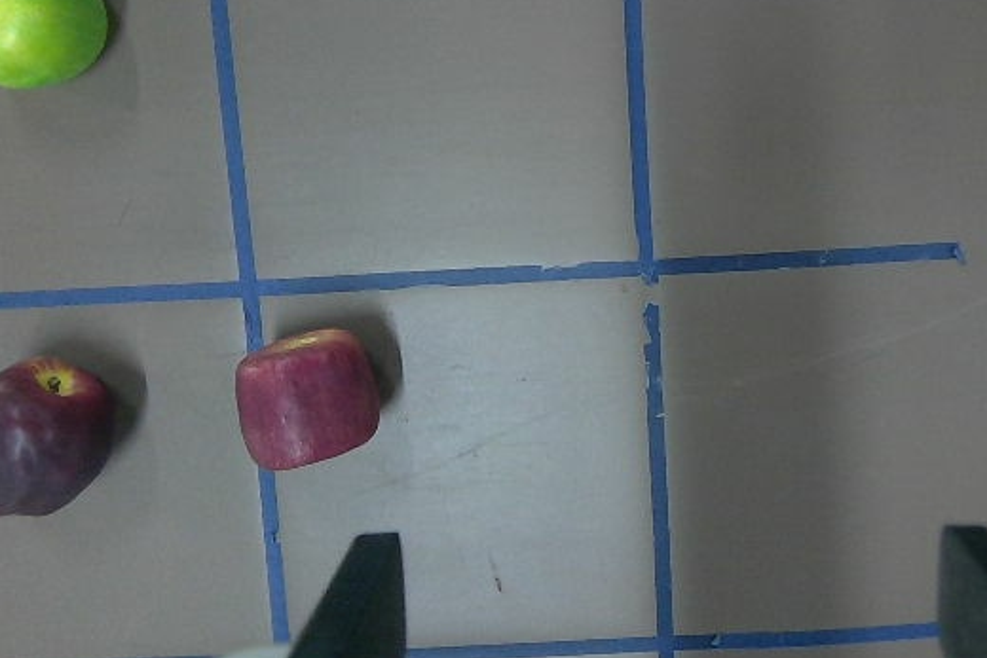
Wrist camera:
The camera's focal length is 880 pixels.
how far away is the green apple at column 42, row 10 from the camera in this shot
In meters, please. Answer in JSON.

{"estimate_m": 0.458}

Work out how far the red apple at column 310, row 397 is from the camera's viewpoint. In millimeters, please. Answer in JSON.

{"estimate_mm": 469}

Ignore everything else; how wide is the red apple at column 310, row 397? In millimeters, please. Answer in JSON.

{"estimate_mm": 75}

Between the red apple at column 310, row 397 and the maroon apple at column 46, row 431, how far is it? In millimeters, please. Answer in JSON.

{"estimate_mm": 149}

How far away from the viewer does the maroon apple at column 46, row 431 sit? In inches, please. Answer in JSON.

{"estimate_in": 18.8}

